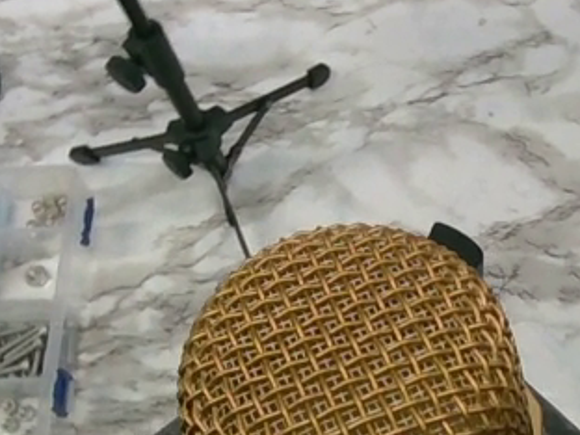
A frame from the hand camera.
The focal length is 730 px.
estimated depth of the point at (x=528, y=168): 20.3in
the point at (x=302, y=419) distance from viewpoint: 3.6in
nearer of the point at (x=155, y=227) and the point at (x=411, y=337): the point at (x=411, y=337)
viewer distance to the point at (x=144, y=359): 19.8in
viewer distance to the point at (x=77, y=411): 19.5in
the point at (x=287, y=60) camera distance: 23.3in
